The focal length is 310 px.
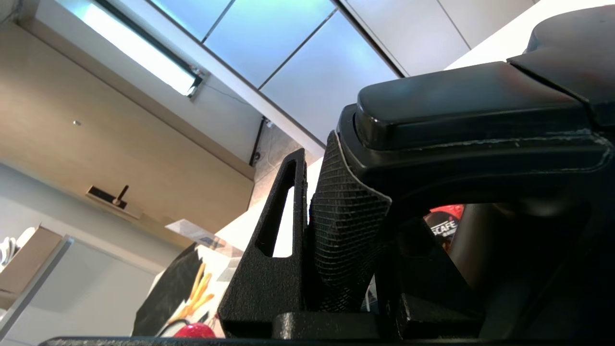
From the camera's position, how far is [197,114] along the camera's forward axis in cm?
350.2

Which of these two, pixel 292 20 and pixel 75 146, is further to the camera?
pixel 75 146

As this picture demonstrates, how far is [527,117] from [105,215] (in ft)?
8.41

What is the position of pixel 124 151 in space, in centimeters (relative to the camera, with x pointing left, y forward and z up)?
(143.9, 240.7, 20.8)

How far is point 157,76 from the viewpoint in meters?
3.33

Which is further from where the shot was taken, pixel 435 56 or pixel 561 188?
pixel 435 56

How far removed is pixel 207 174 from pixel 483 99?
302.8cm

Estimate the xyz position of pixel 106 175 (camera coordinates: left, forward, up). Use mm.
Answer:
(1450, 2215, 16)

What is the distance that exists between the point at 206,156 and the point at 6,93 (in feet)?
4.78

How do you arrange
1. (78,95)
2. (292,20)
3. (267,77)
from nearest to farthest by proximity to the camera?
(292,20)
(267,77)
(78,95)

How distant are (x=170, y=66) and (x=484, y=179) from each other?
420.1 centimetres

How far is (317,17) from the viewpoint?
148.1 centimetres

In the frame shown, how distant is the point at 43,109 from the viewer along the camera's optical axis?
212.0cm

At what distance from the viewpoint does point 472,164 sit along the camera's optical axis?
6.0cm

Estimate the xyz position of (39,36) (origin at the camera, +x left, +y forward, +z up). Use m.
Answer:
(2.100, 2.395, 1.101)

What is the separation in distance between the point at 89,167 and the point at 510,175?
2.62 meters

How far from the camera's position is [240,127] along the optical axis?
3942mm

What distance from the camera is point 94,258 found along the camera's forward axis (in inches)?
71.00

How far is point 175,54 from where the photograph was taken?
380.8cm

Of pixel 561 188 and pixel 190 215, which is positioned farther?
pixel 190 215

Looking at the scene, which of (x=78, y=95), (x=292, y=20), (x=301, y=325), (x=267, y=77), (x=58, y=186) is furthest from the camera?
(x=78, y=95)

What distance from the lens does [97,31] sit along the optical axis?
2.88 m

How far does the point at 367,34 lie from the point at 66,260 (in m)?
2.02
